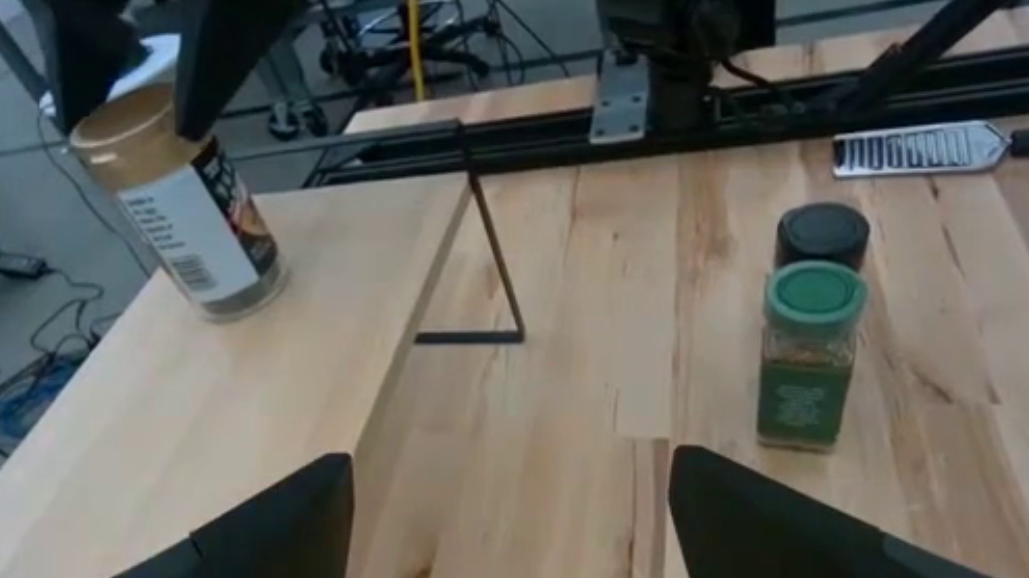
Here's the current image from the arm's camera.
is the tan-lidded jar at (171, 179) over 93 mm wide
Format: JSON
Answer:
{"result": false}
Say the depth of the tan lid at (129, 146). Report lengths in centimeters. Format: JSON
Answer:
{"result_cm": 29.5}
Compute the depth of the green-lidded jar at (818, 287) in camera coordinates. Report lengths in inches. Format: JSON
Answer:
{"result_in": 12.8}
